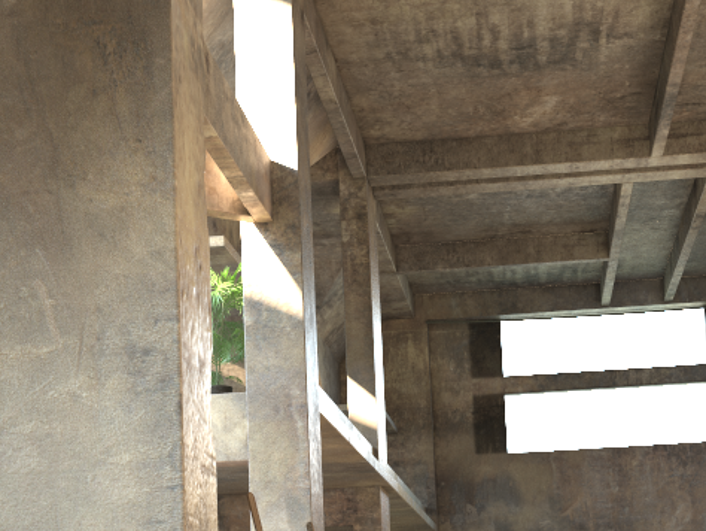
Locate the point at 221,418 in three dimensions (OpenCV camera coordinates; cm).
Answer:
(-136, 158, 1361)

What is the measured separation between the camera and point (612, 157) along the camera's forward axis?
21032 millimetres

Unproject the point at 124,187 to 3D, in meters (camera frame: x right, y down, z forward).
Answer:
(-1.08, -0.35, 6.50)

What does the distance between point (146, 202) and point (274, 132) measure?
7577 millimetres

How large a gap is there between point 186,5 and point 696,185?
1773 cm

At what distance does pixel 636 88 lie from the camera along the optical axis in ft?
65.0

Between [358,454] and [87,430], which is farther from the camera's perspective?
[358,454]

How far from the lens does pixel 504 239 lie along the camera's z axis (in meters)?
26.5

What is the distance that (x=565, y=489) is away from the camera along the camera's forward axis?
2894 cm

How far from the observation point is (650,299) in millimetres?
29562

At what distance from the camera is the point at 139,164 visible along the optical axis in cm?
652

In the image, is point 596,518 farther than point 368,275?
Yes

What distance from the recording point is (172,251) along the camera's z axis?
638 cm

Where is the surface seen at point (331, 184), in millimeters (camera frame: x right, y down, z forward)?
(-328, -1271, 21772)

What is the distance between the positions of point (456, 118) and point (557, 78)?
6.39 ft

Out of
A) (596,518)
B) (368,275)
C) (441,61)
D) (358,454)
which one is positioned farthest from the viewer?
(596,518)

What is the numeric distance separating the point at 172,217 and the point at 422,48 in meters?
12.5

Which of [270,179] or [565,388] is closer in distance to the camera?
[270,179]

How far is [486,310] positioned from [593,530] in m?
5.56

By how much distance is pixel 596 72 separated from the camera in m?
19.3

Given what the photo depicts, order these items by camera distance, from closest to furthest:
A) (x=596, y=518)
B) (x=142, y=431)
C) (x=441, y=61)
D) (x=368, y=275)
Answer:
(x=142, y=431), (x=441, y=61), (x=368, y=275), (x=596, y=518)

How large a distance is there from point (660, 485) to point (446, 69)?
1342cm

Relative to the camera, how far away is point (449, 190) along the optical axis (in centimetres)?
2217
